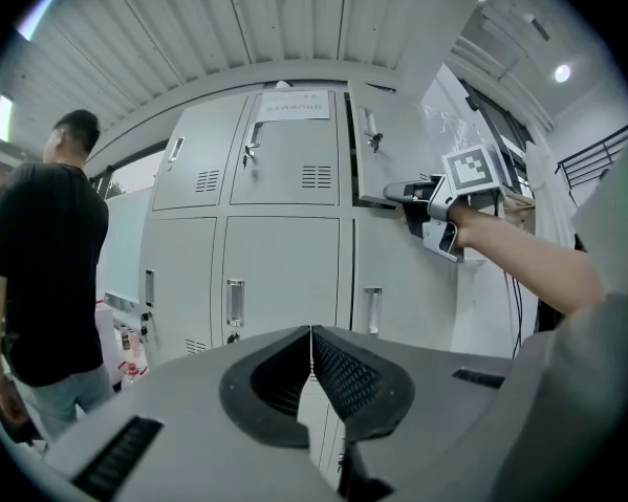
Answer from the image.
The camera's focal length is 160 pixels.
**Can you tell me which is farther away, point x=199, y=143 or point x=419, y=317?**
point x=199, y=143

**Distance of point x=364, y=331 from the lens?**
12.5 in

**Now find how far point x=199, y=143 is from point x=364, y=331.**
27.5 in

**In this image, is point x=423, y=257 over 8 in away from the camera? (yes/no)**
yes

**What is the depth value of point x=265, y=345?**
3.2 in

